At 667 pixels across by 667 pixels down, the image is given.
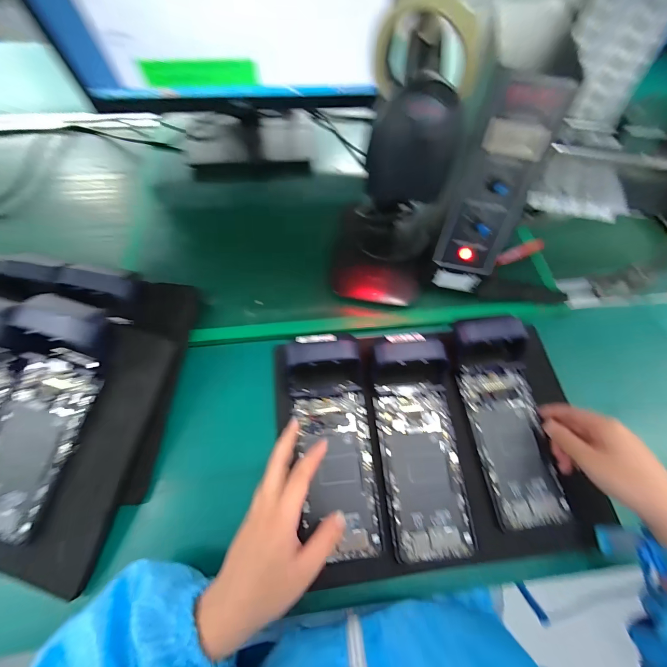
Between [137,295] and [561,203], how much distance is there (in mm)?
466

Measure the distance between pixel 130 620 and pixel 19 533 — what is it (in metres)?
0.153

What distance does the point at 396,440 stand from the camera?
0.334m

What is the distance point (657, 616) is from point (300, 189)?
65.4 centimetres

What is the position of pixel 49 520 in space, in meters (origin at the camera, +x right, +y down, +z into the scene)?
(-0.264, 0.174, 0.288)

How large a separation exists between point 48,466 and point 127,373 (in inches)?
4.17

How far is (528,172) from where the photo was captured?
0.300 meters

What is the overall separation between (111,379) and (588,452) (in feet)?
1.565

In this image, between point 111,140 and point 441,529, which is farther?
point 111,140

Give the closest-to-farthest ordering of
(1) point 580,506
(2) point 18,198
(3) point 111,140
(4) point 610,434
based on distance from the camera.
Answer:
(4) point 610,434 → (1) point 580,506 → (2) point 18,198 → (3) point 111,140

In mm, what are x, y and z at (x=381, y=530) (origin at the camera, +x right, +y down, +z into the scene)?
(46, 190, 300)

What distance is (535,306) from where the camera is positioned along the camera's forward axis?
0.420m

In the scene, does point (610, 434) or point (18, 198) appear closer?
point (610, 434)

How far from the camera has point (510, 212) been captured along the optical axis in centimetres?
32.6

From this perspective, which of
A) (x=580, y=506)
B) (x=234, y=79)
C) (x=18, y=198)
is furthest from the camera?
(x=18, y=198)

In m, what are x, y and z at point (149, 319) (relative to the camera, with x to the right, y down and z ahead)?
(-0.216, -0.016, 0.363)

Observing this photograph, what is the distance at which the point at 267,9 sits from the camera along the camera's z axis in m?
0.640

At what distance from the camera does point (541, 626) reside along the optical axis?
408 millimetres

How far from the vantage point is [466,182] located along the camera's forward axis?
319 mm

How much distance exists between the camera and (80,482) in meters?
0.297

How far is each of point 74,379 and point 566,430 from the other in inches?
19.71

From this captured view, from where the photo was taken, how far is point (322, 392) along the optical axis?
0.349m

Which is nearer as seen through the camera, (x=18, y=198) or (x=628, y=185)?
(x=628, y=185)
